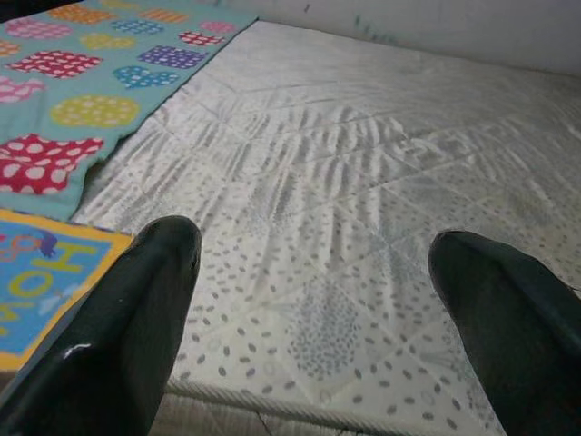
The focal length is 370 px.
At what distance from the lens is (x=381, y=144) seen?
2.134ft

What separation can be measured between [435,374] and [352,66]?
88.7 centimetres

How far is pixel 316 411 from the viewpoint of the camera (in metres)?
0.28

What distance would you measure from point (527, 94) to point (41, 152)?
1.19 meters

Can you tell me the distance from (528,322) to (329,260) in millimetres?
339

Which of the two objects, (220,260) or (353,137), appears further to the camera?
(353,137)

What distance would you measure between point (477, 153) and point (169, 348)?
0.73m

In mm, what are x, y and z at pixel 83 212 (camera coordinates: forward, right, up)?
(418, -237, 9)

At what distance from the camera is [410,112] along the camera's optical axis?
0.80 meters

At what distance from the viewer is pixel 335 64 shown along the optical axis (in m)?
1.00

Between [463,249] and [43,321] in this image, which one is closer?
[463,249]

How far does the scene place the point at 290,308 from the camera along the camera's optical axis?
34.7 cm

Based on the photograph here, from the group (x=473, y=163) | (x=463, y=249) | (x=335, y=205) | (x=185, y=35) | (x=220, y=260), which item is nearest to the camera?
(x=463, y=249)

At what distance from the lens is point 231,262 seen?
38.3 centimetres

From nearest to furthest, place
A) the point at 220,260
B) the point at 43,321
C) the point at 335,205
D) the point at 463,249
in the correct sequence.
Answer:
the point at 463,249
the point at 43,321
the point at 220,260
the point at 335,205

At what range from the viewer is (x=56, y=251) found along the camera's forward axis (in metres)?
0.36

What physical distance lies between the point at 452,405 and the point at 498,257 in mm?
272

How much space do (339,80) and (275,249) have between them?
0.63m

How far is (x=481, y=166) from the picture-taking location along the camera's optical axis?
647 millimetres

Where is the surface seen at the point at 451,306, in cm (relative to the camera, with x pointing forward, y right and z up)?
(9.4, 4.0, -2.2)

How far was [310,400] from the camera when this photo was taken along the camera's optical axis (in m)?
0.28

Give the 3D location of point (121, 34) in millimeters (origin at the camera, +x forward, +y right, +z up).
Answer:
(908, -425, 458)

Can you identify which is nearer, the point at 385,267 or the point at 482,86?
the point at 385,267
